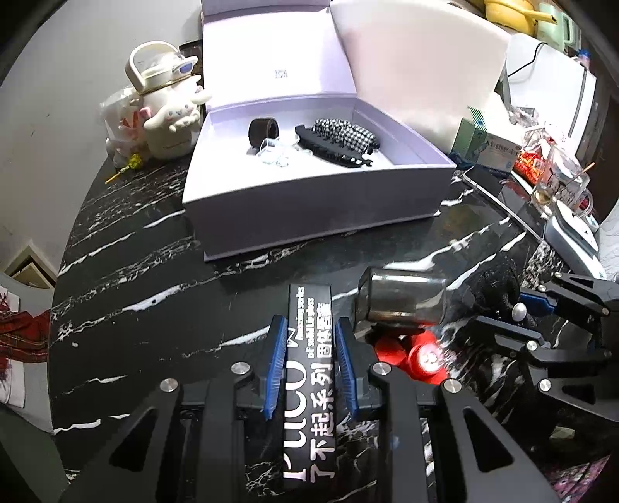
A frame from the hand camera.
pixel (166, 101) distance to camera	209 mm
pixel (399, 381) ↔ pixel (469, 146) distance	342 mm
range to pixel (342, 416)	112 mm
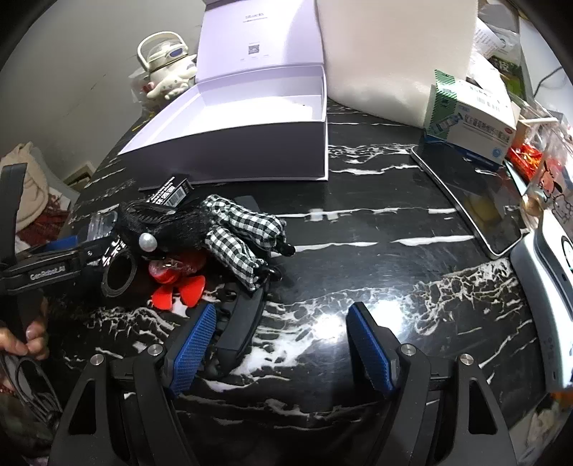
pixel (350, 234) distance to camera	154 mm
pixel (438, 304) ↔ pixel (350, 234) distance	81 mm
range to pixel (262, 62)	264 mm
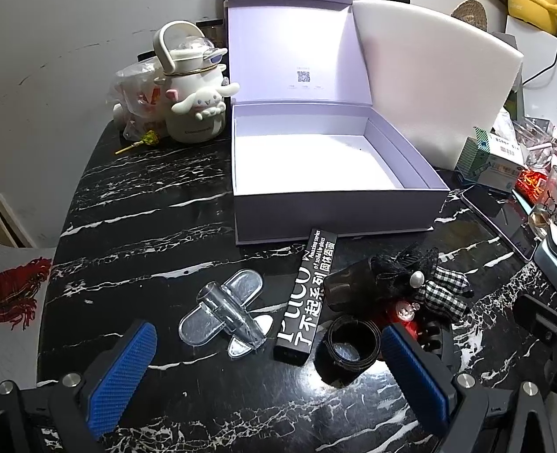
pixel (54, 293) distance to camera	200 mm
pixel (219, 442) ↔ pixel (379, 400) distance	116 mm
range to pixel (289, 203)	229 mm
